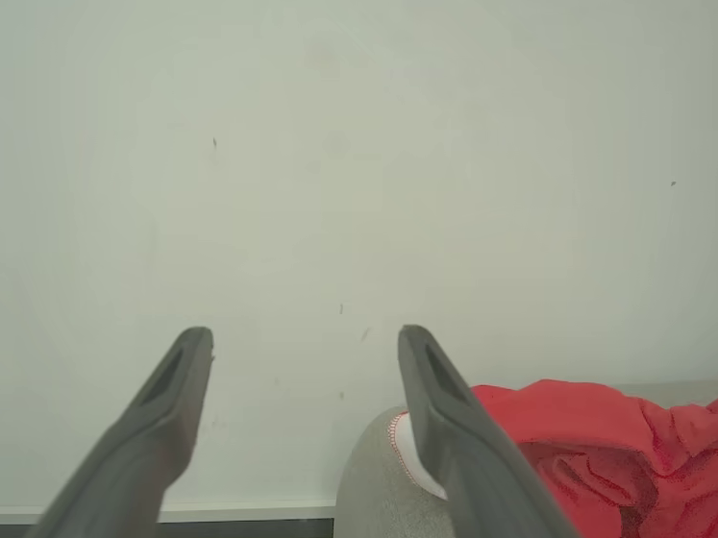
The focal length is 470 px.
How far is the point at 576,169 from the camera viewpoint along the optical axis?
1.935ft

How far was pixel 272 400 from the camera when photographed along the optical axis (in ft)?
2.02

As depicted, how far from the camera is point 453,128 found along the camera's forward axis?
563 mm

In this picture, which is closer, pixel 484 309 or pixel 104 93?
pixel 104 93

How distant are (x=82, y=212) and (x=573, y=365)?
666 millimetres

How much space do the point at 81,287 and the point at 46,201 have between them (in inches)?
4.26

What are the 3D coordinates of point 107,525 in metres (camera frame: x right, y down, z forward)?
(-0.037, 0.037, 0.061)

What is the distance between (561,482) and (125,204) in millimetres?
521

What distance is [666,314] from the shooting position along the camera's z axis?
64.8 cm

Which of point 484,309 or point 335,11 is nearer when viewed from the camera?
point 335,11

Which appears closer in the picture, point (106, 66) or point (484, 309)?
point (106, 66)

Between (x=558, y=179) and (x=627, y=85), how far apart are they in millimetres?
121

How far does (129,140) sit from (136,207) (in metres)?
0.07

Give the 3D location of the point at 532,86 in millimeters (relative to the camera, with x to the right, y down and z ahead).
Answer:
(194, -202, 561)

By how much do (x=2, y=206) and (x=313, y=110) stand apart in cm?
38.3

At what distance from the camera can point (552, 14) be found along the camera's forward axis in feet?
1.79

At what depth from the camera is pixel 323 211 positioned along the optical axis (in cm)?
56.9

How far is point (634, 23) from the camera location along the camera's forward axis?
556mm

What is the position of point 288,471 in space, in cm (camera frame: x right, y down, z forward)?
(-10.2, 29.6, 64.6)

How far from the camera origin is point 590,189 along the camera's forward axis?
597 millimetres

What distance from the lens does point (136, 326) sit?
57.4 centimetres
